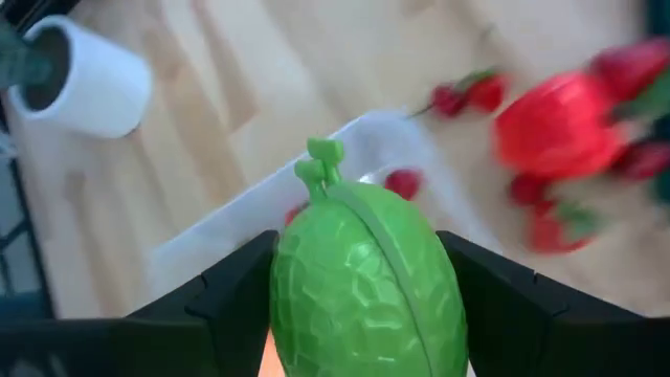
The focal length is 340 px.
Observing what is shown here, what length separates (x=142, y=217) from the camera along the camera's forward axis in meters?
0.336

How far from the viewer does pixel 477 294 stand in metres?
0.082

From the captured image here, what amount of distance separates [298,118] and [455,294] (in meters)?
0.225

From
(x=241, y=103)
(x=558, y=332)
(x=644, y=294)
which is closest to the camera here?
(x=558, y=332)

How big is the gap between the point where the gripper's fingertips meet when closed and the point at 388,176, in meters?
0.141

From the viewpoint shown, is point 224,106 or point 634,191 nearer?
point 634,191

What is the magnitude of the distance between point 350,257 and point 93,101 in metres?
0.333

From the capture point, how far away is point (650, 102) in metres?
0.179

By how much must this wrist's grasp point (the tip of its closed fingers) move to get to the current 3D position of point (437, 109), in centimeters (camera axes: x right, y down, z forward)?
(5.8, -7.1, 11.7)

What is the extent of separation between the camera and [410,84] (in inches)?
9.84

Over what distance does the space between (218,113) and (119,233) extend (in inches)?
6.43

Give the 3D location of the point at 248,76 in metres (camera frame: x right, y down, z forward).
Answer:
(-0.077, -0.100, 0.305)

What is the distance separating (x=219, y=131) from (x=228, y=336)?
0.274m

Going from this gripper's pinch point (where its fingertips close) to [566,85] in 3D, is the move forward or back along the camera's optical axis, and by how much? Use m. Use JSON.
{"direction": "forward", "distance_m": 0.062}

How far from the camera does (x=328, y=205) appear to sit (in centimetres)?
8.1

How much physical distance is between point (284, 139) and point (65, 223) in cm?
28.9

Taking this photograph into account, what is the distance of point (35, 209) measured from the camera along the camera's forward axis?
1.325ft

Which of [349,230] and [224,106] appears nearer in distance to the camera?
[349,230]

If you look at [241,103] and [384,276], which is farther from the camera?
[241,103]

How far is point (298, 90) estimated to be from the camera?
284mm

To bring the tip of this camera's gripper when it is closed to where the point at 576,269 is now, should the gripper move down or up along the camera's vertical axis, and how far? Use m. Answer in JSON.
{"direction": "down", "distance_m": 0.030}

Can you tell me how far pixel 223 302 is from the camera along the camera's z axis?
6.2 centimetres

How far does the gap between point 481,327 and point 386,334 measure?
0.027 m

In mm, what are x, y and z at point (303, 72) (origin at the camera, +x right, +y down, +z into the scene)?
(-26, -97, 285)

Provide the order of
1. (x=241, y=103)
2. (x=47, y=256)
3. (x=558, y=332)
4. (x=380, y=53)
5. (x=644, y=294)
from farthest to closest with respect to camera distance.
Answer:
1. (x=47, y=256)
2. (x=241, y=103)
3. (x=380, y=53)
4. (x=644, y=294)
5. (x=558, y=332)

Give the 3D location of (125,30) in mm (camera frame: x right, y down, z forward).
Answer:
(-234, -176, 378)

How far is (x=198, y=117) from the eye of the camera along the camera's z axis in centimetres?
32.3
